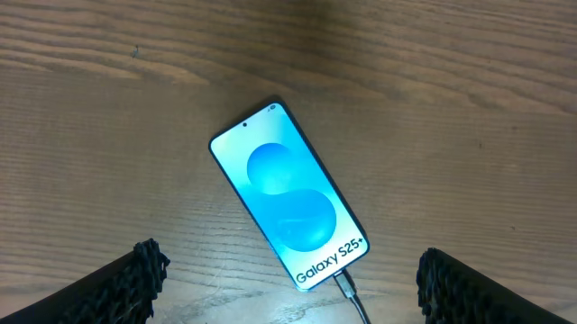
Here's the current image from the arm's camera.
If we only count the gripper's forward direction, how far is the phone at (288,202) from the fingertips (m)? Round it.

0.14 m

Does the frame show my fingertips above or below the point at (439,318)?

above

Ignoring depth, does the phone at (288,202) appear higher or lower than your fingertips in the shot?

higher

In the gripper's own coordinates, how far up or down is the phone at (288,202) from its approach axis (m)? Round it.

down 0.07 m

